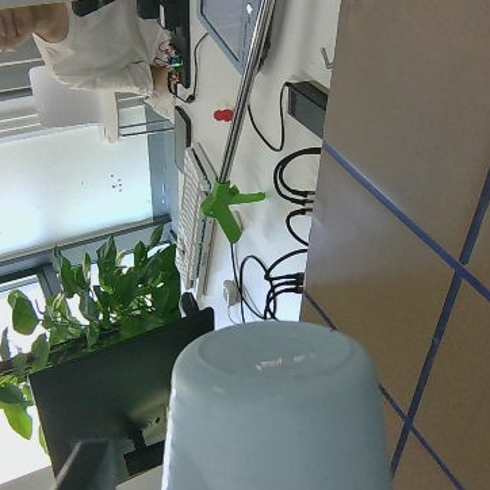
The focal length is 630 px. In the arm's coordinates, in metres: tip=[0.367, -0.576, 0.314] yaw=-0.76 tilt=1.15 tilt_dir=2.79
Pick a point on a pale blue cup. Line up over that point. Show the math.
Pale blue cup: at (267, 441)
Going straight down, the gripper lands at: (302, 451)
Offset right in the picture ≈ 0.002 m
Offset up in the picture ≈ 0.012 m
Picture right, in the arm's axes = (cos(yaw), sin(yaw)) = (cos(-0.76), sin(-0.76)) = (0.725, -0.689)
Picture up, in the arm's axes = (-sin(yaw), cos(yaw)) = (0.689, 0.725)
Move = offset right × picture right + offset up × picture up = 0.002 × (0.725, -0.689) + 0.012 × (0.689, 0.725) = (0.010, 0.007) m
Goal = tip + move = (0.367, -0.576) + (0.010, 0.007) = (0.377, -0.569) m
Distance to move = √(0.010² + 0.007²) = 0.012 m
Lined up already (within 0.02 m)? 0.012 < 0.02, so yes
